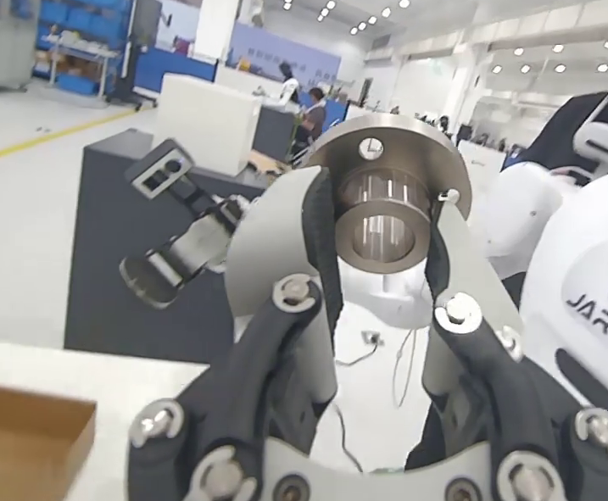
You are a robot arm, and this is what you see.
The camera sees point (295, 489) at a depth of 6.6 cm.
Point (453, 437) and point (65, 294) sit about 236.1 cm from each other.
The depth at point (296, 48) is 669.2 cm.
The direct distance between point (596, 71) and point (477, 331) works out to 804.0 cm.
The depth of point (453, 437) is 8.8 cm.
Of the pair point (65, 294) and point (596, 71), the one farther out is point (596, 71).
